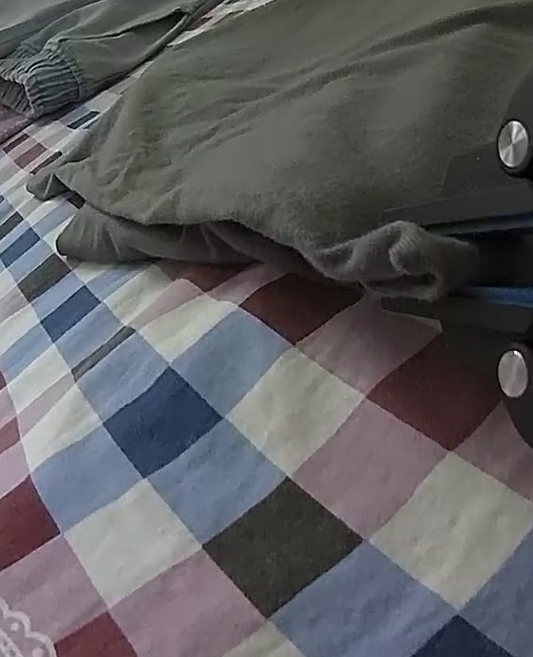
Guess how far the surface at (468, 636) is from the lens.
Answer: It's about 8.9cm away.
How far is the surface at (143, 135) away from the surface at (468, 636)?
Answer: ~23.5cm
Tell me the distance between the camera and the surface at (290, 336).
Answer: Approximately 14.9cm.
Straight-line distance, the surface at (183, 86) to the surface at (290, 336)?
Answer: Just about 19.1cm.
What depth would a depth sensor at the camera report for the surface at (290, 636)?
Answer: The surface at (290, 636) sits about 9.9cm away.
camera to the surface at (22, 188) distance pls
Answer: It's about 35.7cm away.
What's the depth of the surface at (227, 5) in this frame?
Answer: Approximately 47.6cm.
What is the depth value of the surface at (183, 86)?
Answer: Somewhere near 28.2cm.
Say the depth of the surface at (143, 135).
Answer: I'd estimate 25.0cm.
